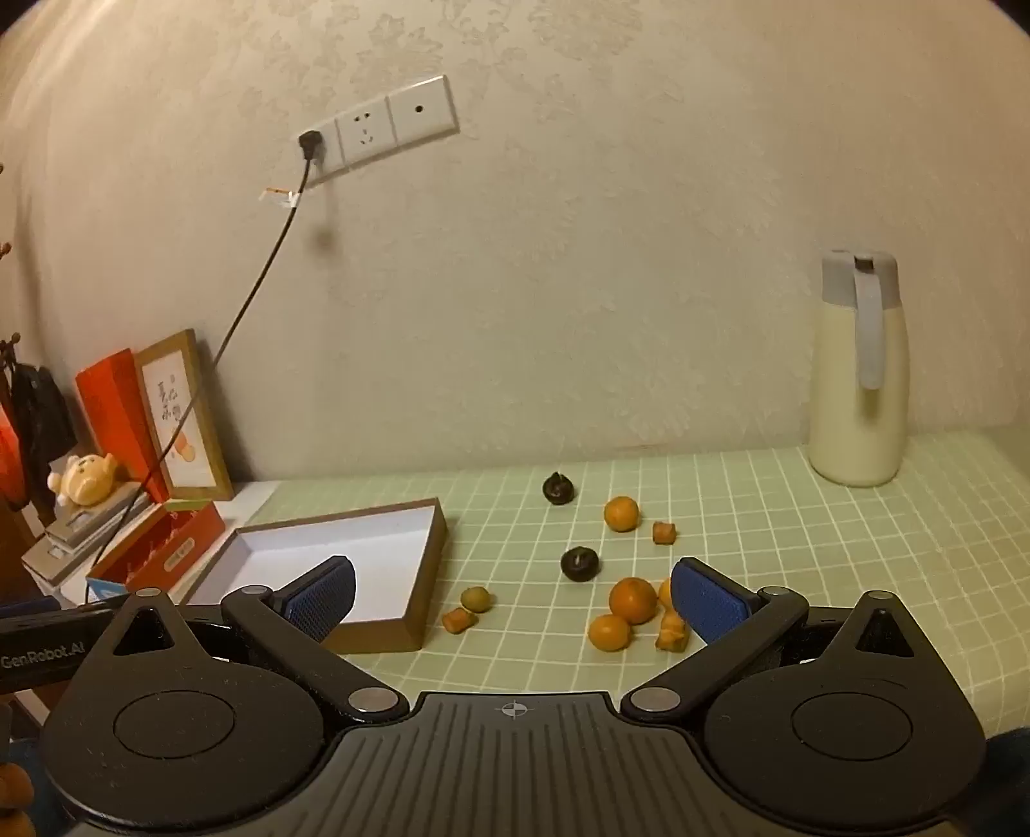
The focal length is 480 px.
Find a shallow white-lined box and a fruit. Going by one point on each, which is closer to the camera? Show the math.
Shallow white-lined box: pixel (391, 545), depth ≈ 59.2 cm
Fruit: pixel (631, 600), depth ≈ 39.2 cm
Compare the depths: 39.2 < 59.2
Closer: fruit
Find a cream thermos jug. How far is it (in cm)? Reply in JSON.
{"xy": [860, 358], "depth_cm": 38.1}
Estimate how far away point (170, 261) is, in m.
0.725
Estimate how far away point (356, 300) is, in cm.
68.0
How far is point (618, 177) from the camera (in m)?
0.522
